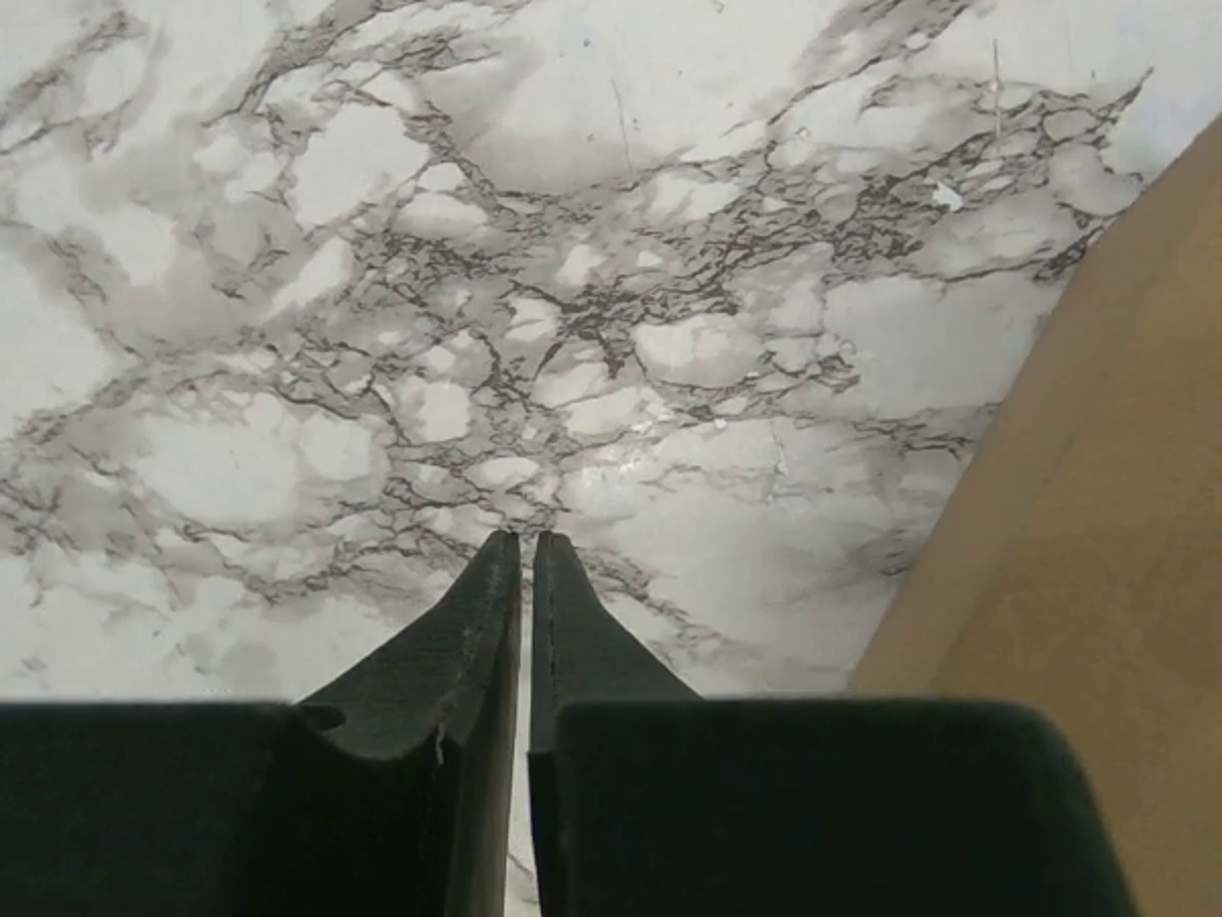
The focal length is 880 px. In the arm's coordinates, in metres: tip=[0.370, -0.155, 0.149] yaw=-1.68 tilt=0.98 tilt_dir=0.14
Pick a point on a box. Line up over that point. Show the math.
Box: at (1164, 590)
Going straight down, the gripper lands at: (691, 525)
Offset right in the picture: about 0.092 m
Offset up in the picture: about -0.004 m
Picture right, in the arm's axes = (cos(yaw), sin(yaw)) = (cos(-1.68), sin(-1.68)) = (-0.109, -0.994)
Picture up, in the arm's axes = (-sin(yaw), cos(yaw)) = (0.994, -0.109)
Move = offset right * picture right + offset up * picture up = 0.092 * (-0.109, -0.994) + (-0.004) * (0.994, -0.109) = (-0.014, -0.091) m
Target = tip + move = (0.370, -0.155) + (-0.014, -0.091) = (0.356, -0.246) m
Length of the move = sqrt((-0.014)^2 + (-0.091)^2) = 0.092 m
Lined up already (within 0.02 m)? 0.092 >= 0.02, so no
